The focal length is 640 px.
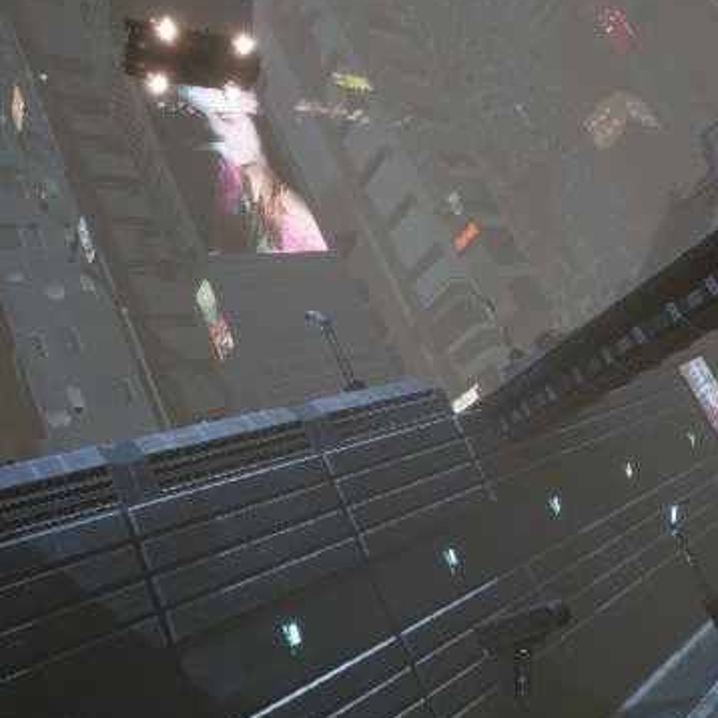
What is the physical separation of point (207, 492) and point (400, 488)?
643cm

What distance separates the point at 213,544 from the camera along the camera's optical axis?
1740 centimetres

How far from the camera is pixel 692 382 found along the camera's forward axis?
34891 mm

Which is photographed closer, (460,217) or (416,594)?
(416,594)

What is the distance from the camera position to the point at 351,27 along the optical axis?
2804 inches

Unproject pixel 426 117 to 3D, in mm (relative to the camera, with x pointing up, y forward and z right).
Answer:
(24470, 67189, 7242)

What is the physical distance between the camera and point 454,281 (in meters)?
60.6

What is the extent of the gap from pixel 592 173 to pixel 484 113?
14.7 meters

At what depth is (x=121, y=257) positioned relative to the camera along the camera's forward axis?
3780 cm

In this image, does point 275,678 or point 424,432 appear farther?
point 424,432

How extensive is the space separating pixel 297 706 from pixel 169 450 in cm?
779

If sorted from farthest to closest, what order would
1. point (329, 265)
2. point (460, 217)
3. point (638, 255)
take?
point (638, 255) > point (460, 217) > point (329, 265)

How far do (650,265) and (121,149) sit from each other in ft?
117

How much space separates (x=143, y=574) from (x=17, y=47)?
38616 mm

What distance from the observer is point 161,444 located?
18972mm

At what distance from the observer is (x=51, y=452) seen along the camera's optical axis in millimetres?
29242

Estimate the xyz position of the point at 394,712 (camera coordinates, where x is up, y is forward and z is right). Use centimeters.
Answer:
(-1002, 1744, 103)

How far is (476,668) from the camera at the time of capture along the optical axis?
1907cm

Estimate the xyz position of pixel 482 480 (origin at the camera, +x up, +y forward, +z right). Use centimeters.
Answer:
(-456, 2331, 467)

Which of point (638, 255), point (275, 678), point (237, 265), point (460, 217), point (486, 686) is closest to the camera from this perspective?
point (275, 678)

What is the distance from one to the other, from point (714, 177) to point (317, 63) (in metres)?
46.3

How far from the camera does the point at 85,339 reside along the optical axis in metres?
32.7

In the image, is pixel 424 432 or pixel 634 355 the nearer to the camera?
pixel 634 355
